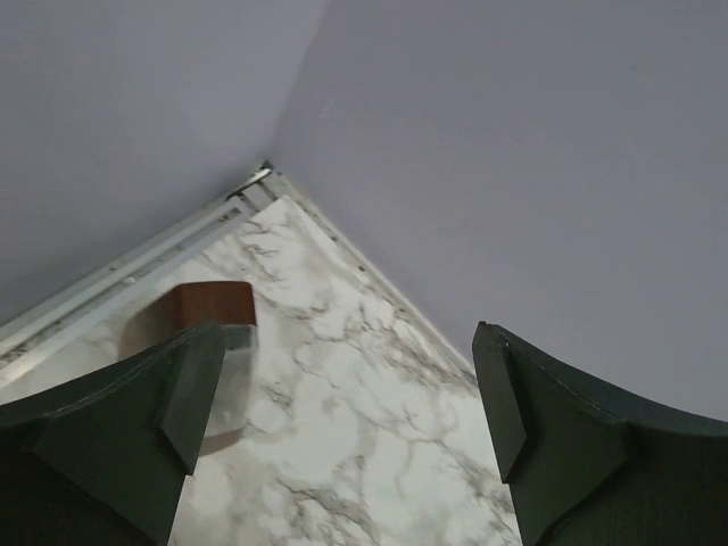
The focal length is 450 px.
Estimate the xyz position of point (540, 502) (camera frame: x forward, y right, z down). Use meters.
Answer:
(0.099, 0.039, 0.050)

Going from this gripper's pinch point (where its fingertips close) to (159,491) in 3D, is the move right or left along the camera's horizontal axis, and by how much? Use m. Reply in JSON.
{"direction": "left", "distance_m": 0.044}

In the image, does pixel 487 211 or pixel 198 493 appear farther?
pixel 487 211

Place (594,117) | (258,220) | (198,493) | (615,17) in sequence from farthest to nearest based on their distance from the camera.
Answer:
(258,220)
(198,493)
(594,117)
(615,17)

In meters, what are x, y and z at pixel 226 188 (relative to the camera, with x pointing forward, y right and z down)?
(0.488, -0.154, -0.099)

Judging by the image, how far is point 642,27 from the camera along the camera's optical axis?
0.26 m

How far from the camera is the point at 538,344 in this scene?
1.485 ft

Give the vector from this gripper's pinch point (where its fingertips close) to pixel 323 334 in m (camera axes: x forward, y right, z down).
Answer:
(0.305, -0.038, 0.039)

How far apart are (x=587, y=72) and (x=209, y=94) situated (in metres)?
0.27

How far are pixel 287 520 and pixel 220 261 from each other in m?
0.24

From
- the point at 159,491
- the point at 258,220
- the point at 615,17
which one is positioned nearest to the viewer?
the point at 159,491

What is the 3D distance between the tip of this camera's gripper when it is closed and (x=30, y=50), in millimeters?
196

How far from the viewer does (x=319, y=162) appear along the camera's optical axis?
18.97 inches

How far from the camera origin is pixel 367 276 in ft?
1.67

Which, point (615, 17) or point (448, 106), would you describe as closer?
point (615, 17)

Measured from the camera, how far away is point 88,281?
395mm

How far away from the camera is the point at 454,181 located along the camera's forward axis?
397mm

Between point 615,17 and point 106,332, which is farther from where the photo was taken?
point 106,332

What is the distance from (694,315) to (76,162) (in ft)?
1.48

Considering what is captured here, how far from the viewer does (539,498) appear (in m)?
0.10

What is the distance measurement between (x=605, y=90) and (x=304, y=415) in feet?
1.15

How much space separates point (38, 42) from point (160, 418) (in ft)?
0.64

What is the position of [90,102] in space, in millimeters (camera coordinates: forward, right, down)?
(249, -157, -99)

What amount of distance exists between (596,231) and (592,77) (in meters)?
0.12

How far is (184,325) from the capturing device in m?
0.20

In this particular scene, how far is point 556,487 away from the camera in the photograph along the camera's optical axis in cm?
9.1

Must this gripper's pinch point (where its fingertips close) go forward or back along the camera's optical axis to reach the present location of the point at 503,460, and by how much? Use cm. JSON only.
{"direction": "back", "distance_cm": 2.3}
